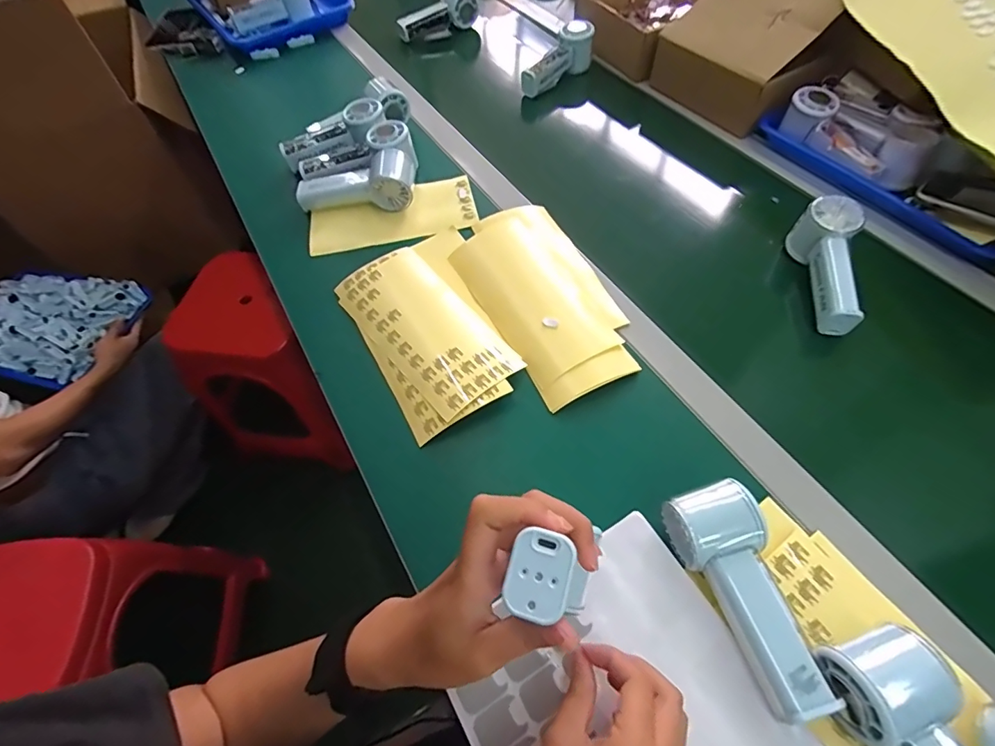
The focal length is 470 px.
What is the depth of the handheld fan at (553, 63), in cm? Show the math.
Endpoints: (592, 24), (527, 98)
Real size ≈ 16.0 cm
Size in pixels = √((592 − 527)² + (98 − 24)²) = 98 px
Distance = focal length × real size / size in pixels = 470 × 16.0 / 98 = 76.7 cm
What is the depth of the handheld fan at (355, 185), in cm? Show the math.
Endpoints: (299, 182), (414, 181)
Real size ≈ 15.3 cm
Size in pixels = √((414 − 299)² + (182 − 181)²) = 115 px
Distance = focal length × real size / size in pixels = 470 × 15.3 / 115 = 62.5 cm
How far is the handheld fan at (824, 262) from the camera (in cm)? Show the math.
Endpoints: (826, 195), (825, 335)
Real size ≈ 14.9 cm
Size in pixels = √((826 − 825)² + (335 − 195)²) = 140 px
Distance = focal length × real size / size in pixels = 470 × 14.9 / 140 = 50.0 cm
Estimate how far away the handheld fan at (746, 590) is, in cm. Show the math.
Endpoints: (699, 489), (800, 724)
Real size ≈ 18.6 cm
Size in pixels = √((800 − 699)² + (724 − 489)²) = 256 px
Distance = focal length × real size / size in pixels = 470 × 18.6 / 256 = 34.1 cm
